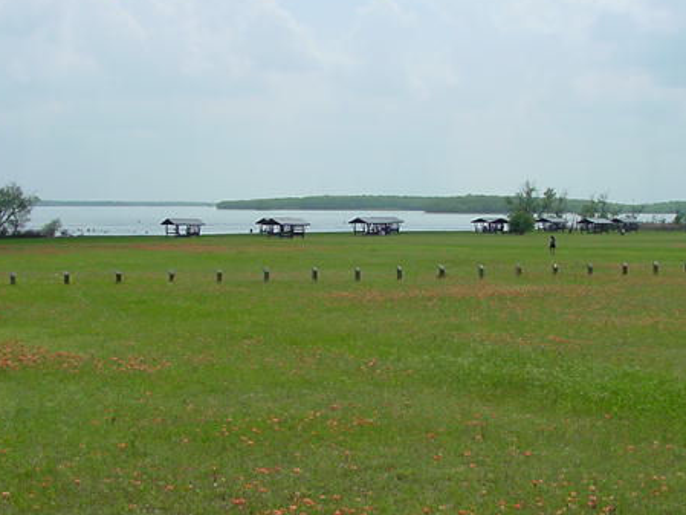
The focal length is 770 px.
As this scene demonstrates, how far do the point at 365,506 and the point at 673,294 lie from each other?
28.0 metres

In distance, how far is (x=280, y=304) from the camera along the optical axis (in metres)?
29.7

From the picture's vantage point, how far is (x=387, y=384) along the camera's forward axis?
15.9m

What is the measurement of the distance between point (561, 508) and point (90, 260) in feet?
173

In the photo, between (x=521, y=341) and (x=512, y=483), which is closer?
(x=512, y=483)

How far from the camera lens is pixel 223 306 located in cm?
2917

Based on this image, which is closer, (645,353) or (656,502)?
(656,502)

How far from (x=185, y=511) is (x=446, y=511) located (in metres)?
3.01

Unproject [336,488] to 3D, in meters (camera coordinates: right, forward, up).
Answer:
(-0.07, 9.65, -2.90)

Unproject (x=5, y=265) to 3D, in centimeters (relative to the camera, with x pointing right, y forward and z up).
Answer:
(-2244, 5335, -56)

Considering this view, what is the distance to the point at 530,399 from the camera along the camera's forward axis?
48.4 feet

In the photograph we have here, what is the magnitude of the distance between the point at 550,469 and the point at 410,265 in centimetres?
4047

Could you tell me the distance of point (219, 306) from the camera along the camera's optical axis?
95.6 ft

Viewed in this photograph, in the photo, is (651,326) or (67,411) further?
(651,326)

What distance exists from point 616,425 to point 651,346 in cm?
880

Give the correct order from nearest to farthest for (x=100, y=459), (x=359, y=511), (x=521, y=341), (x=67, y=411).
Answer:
(x=359, y=511)
(x=100, y=459)
(x=67, y=411)
(x=521, y=341)

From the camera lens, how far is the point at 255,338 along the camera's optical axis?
21657 millimetres

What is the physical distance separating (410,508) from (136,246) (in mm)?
72918

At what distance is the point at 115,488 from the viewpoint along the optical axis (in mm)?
9722

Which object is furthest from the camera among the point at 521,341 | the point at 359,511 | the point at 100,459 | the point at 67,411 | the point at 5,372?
the point at 521,341

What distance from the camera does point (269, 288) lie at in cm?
3608

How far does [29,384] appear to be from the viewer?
52.3 ft

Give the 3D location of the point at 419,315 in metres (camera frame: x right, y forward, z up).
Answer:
(2.63, 26.44, -2.00)
